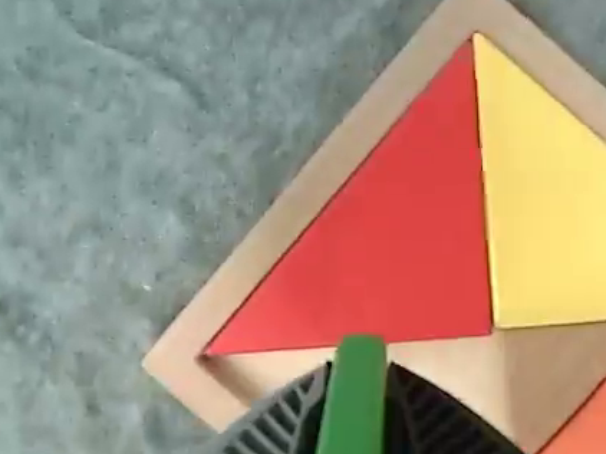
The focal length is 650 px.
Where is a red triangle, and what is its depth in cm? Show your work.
Location: (376, 244)
Edge pixels: (334, 196), (490, 328)
Apparent size = √((490 - 334)² + (328 - 196)²) = 204 px
Real size ≈ 4.6 cm
Depth = focal length × real size / apparent size = 650 × 4.6 / 204 = 14.7 cm
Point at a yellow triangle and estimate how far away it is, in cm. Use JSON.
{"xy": [585, 230], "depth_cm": 14.5}
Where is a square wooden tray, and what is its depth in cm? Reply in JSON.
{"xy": [323, 180], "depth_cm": 14.5}
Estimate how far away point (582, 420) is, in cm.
14.7
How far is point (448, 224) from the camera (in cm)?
14.5
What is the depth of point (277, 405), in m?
0.108
